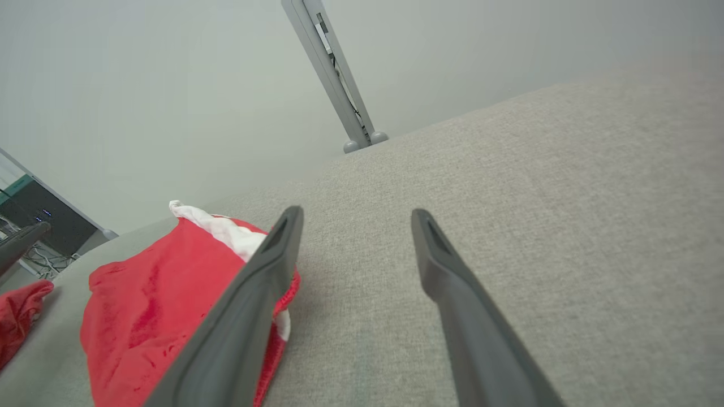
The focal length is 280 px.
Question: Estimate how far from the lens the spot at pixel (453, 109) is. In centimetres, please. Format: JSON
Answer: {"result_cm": 58.6}

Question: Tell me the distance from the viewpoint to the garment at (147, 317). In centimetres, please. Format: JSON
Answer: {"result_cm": 22.3}

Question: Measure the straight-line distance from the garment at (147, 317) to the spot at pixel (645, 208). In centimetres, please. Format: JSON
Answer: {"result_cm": 35.7}

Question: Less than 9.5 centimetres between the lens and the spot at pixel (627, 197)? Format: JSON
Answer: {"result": false}

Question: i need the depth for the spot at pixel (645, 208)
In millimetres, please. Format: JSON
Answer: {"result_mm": 152}

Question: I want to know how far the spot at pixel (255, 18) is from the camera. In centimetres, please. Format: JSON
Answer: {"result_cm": 50.8}

